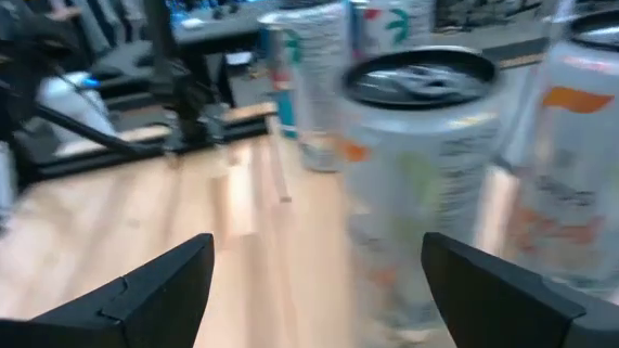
[INFO] tool tip to the silver can located at x=311, y=20 along axis: 8 inches
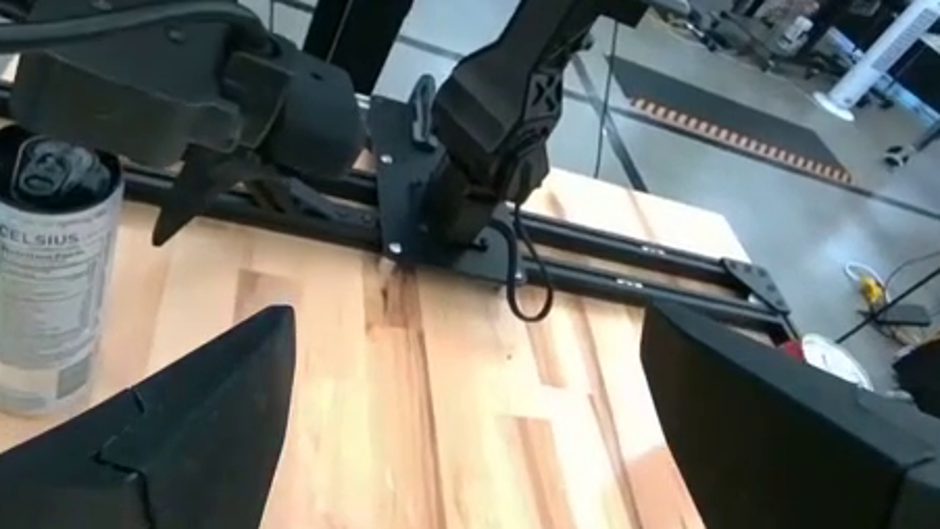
[INFO] tool tip to the can located at x=46, y=186 along axis: 6 inches
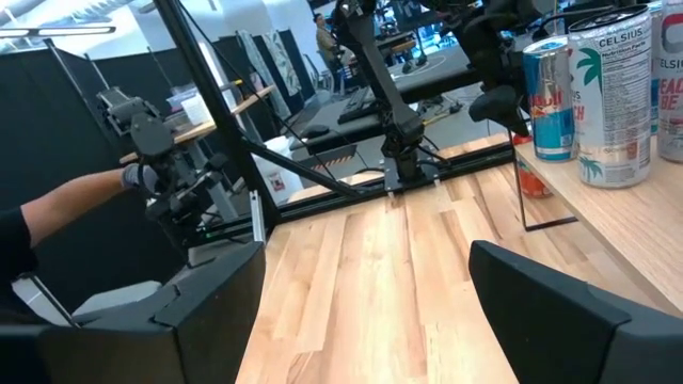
[INFO] tool tip to the can located at x=610, y=36 along axis: 8 inches
